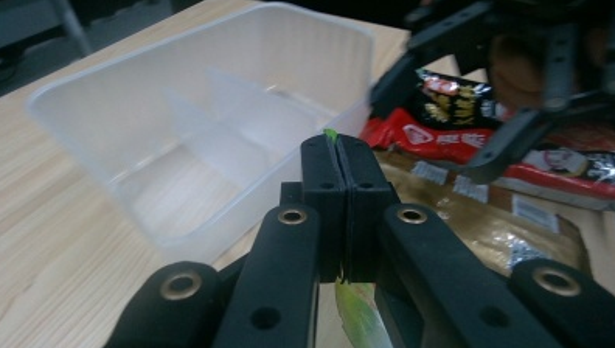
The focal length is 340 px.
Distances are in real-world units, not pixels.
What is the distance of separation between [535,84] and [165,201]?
26.8cm

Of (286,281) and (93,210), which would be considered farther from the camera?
(93,210)

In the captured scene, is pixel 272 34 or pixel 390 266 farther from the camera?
pixel 272 34

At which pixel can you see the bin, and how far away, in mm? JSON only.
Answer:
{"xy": [174, 120], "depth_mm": 307}

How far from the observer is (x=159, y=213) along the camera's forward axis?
264 millimetres

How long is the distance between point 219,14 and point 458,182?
47.8cm

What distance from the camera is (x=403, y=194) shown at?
9.55 inches

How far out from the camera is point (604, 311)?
5.0cm

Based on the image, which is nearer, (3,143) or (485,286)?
(485,286)

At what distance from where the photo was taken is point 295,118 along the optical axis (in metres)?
0.283

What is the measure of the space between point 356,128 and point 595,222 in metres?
0.202

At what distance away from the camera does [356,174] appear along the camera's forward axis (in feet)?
0.294

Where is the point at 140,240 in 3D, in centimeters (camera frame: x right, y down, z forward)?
(-12.3, 4.8, 24.6)

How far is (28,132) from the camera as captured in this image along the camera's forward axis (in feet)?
1.096

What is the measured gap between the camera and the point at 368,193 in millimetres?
82

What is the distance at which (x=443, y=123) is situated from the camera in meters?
0.305

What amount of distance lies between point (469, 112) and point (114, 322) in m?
0.330

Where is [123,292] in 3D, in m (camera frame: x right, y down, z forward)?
(-0.120, 0.078, 0.219)
